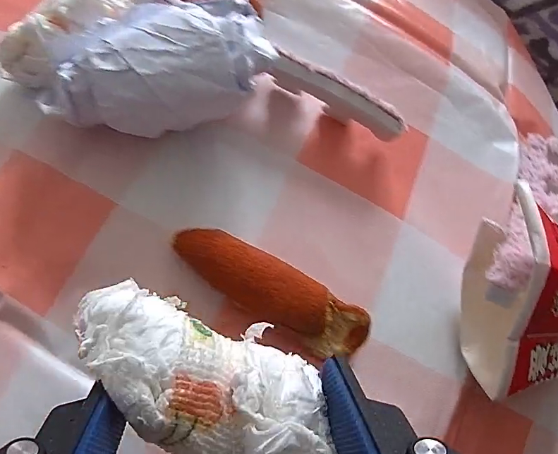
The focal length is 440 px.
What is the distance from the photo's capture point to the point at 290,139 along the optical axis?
200mm

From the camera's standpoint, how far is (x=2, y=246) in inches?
5.85

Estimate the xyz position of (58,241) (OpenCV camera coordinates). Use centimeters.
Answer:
(-8.7, 0.5, 15.6)

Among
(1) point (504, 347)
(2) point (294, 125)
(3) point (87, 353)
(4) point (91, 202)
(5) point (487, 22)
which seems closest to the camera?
(3) point (87, 353)

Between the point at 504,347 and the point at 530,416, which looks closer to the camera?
the point at 504,347

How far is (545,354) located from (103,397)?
0.163 metres

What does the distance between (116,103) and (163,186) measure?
42 millimetres

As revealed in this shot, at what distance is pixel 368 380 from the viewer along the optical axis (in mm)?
167

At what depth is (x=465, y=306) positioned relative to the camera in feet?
0.583

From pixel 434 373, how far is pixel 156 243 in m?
0.131

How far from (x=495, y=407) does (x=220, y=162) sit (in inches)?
6.79

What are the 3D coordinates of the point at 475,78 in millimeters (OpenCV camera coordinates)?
(129, -97, 251)

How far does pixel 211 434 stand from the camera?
90 millimetres

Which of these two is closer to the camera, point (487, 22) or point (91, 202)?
point (91, 202)

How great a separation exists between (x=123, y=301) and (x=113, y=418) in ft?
0.095

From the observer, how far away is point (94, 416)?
81 millimetres

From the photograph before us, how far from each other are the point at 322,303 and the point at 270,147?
7.8cm

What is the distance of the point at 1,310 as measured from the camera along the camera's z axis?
0.459 ft

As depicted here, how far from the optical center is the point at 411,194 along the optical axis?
0.676ft

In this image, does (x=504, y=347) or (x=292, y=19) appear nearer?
(x=504, y=347)

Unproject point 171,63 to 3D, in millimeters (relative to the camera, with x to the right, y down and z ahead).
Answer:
(-38, -61, 148)

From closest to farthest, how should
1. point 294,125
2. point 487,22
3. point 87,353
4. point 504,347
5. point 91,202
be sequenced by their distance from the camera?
point 87,353
point 504,347
point 91,202
point 294,125
point 487,22

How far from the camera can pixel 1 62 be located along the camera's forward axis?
16.1 centimetres
